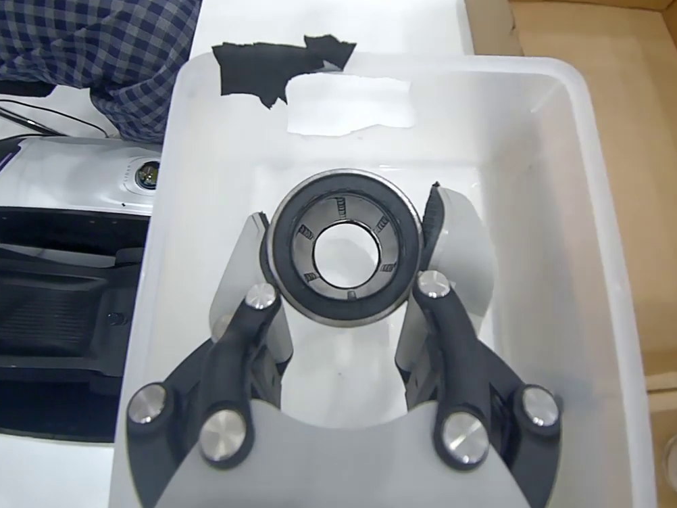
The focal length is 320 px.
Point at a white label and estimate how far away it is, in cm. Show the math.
Position in the image: (349, 103)
Edges: (287, 104), (412, 104)
Size in pixels = 412 − 287 = 125 px
True size ≈ 6.9 cm
Distance from the camera = focal length × true size ÷ size in pixels = 320 × 6.9 ÷ 125 = 17.7 cm
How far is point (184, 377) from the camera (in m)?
0.08
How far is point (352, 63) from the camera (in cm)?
15.3
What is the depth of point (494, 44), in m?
0.23
